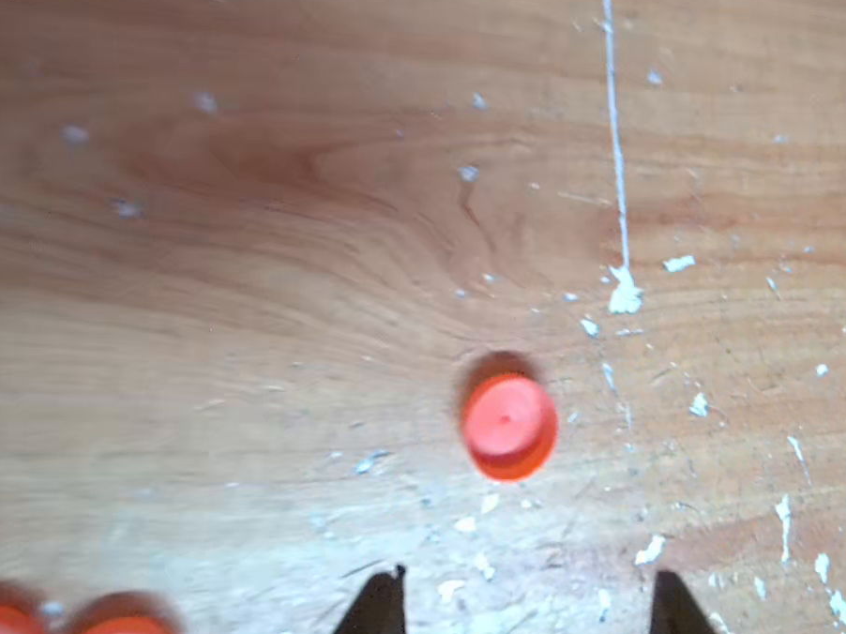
[request] How wide is the loose orange cap @ (506, 429) from the gripper's point of view? (in inches) Digits only.
[reply] 1
[request] How far from the camera would you say the loose orange cap @ (506, 429) is? (in inches) Digits only.
[reply] 7
